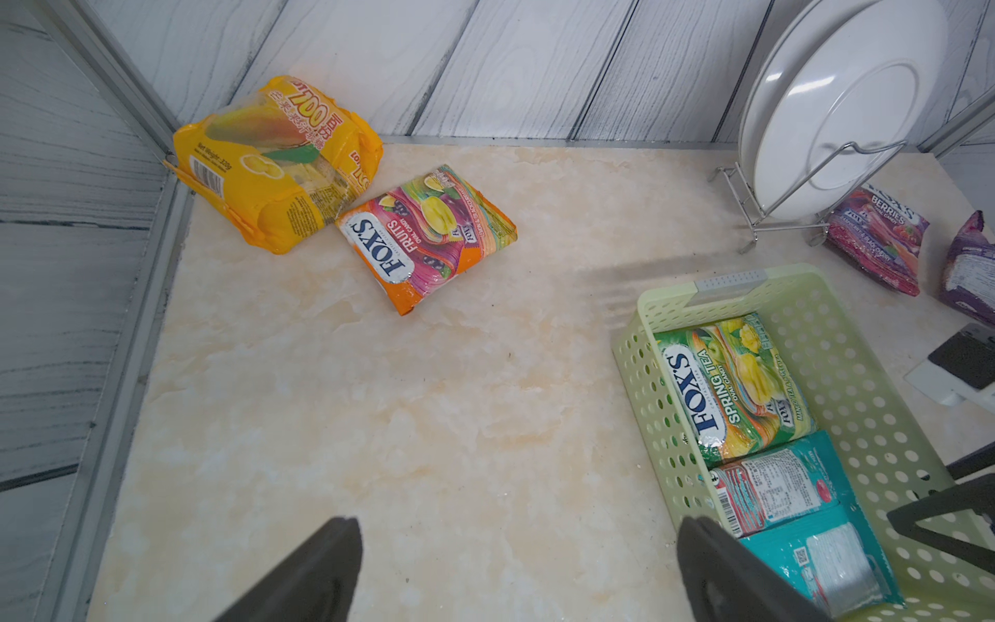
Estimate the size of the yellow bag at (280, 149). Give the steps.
Physical size ≈ 15.6 cm
Edges: (222, 213), (329, 98)
Size in pixels = √((329 - 222)² + (213 - 98)²) = 157 px
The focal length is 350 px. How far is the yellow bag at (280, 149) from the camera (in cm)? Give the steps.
Depth = focal length · physical size / size in pixels = 350 · 15.6 / 157 = 34.8 cm
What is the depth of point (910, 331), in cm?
43.7
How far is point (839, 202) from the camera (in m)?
0.430
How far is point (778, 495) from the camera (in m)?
0.299
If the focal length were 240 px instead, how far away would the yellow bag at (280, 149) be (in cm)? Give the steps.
Depth = focal length · physical size / size in pixels = 240 · 15.6 / 157 = 23.8 cm
